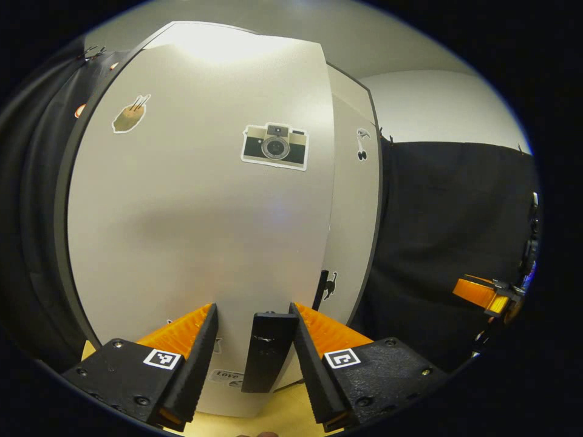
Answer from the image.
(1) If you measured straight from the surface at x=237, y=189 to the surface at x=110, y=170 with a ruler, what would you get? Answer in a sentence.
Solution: The 3D distance between the surface at x=237, y=189 and the surface at x=110, y=170 comes to 10.2 centimetres.
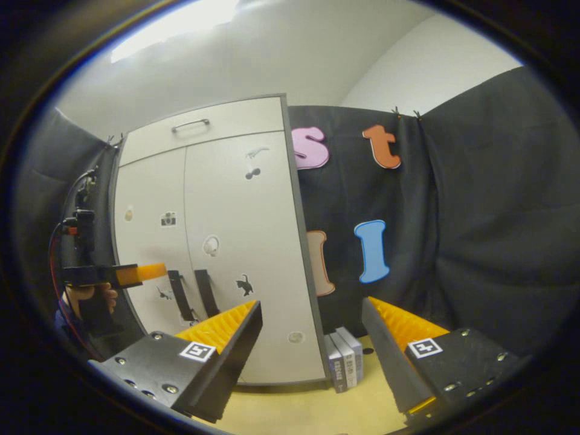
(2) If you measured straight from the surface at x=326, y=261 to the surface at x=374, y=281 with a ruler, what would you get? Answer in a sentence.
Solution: The 3D distance between the surface at x=326, y=261 and the surface at x=374, y=281 comes to 25.2 centimetres.
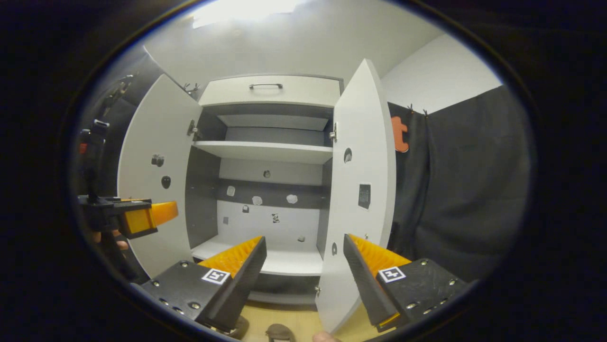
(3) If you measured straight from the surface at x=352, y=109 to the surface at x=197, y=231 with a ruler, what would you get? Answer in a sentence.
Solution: The 3D distance between the surface at x=352, y=109 and the surface at x=197, y=231 comes to 67.2 centimetres.
